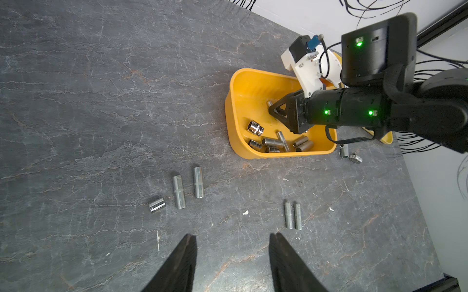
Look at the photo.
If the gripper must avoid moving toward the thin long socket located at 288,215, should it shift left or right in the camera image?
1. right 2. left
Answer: 2
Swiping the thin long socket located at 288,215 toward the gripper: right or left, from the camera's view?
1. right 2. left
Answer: 2
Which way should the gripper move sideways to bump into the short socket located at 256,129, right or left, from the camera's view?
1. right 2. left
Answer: 1
